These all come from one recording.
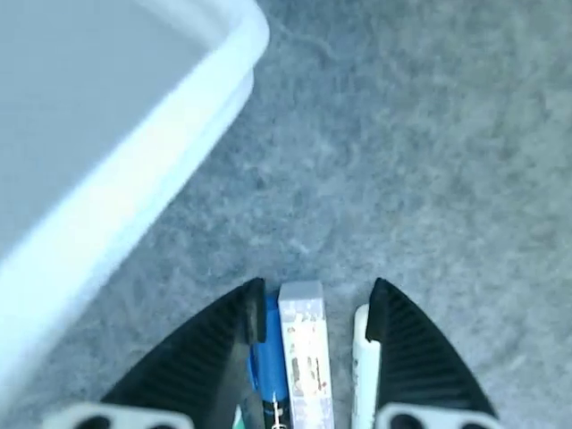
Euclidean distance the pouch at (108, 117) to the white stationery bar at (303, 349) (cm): 10.6
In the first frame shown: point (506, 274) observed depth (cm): 15.8
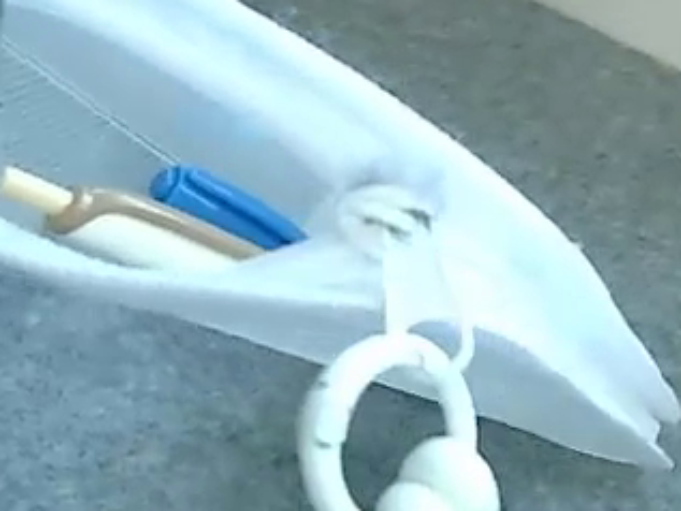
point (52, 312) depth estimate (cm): 37.4
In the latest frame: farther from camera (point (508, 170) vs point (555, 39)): point (555, 39)
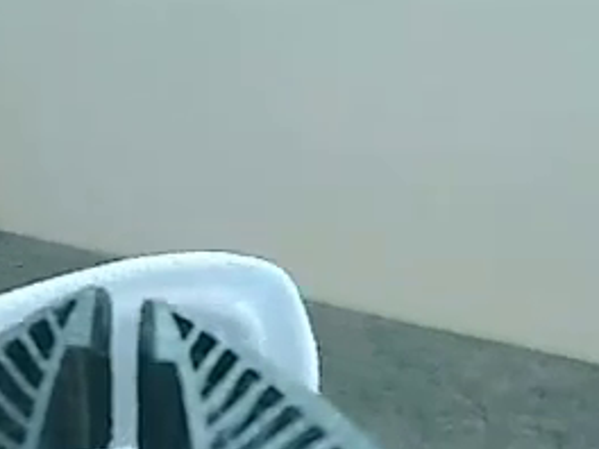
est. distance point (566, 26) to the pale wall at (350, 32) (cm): 9.4
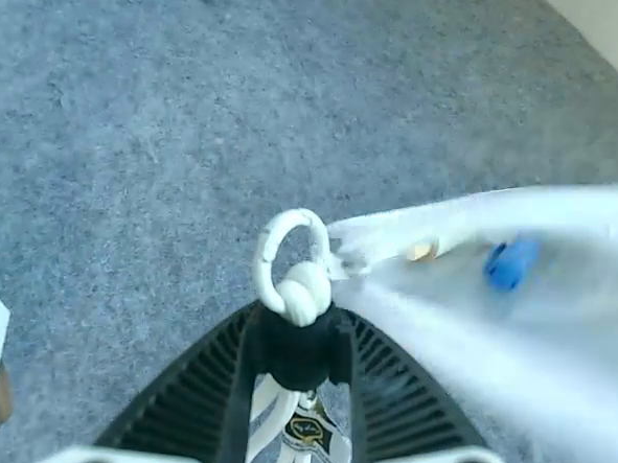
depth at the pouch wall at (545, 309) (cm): 26.8
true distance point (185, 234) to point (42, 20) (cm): 18.6
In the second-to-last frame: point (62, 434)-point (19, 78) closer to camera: point (62, 434)
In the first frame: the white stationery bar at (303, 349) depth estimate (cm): 14.9
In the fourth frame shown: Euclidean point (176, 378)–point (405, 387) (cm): 4.6
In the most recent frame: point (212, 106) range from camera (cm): 30.3
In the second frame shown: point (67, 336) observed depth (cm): 36.4
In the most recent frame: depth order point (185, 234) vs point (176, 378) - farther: point (185, 234)
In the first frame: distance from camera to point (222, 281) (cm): 15.5
